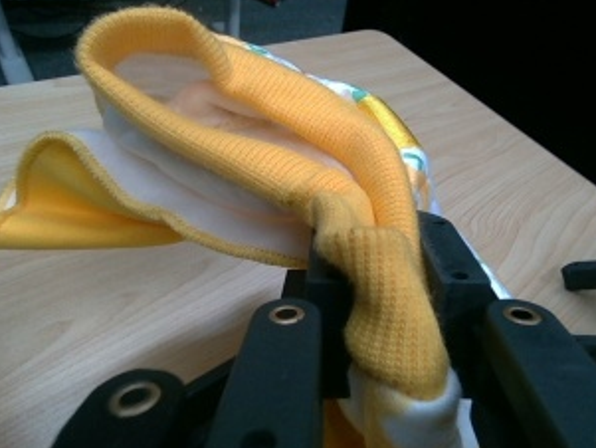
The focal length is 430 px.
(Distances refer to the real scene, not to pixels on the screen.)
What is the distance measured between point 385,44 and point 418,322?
0.536m

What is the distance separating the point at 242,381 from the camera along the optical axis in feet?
0.191

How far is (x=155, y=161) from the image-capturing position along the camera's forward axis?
0.346ft

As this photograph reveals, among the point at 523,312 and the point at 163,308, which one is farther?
the point at 163,308

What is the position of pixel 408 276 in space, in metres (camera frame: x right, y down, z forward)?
(0.019, 0.009, 0.072)

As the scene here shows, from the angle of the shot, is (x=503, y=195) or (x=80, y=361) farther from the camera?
(x=503, y=195)

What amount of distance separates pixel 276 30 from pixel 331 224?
2.025 m

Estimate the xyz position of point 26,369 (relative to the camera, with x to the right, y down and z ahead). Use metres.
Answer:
(-0.136, 0.074, 0.230)

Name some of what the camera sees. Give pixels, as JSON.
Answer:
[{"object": "cloth", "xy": [214, 133]}]

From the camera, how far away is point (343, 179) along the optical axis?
9.4cm

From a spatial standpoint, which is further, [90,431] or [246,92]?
[246,92]

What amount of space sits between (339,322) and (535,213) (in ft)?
1.168

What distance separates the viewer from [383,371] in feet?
0.229

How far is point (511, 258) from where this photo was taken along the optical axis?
0.328 metres

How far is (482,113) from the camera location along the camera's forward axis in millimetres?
468

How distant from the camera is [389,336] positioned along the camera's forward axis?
7.0 cm

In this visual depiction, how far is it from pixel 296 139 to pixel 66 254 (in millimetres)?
227

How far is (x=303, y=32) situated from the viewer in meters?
1.952
